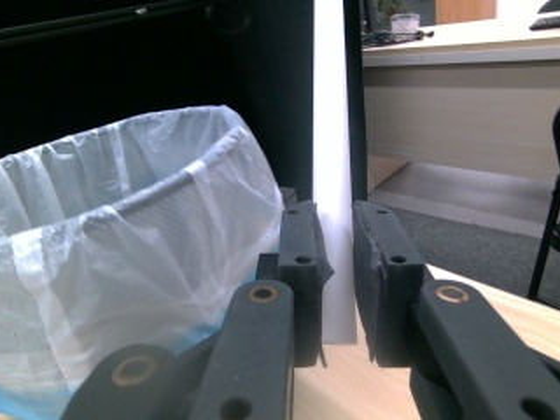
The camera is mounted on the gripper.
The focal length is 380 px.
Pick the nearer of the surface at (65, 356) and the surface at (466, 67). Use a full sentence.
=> The nearer to the camera, of the surface at (65, 356) and the surface at (466, 67), is the surface at (65, 356).
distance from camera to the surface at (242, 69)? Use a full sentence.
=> Along the camera's viewing axis, the surface at (242, 69) is 5.4 feet out.
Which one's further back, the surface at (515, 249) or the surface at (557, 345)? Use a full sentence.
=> When the surface at (515, 249) and the surface at (557, 345) are compared by camera distance, the farther is the surface at (515, 249).
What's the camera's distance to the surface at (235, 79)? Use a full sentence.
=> In camera coordinates, the surface at (235, 79) has a depth of 5.3 feet.
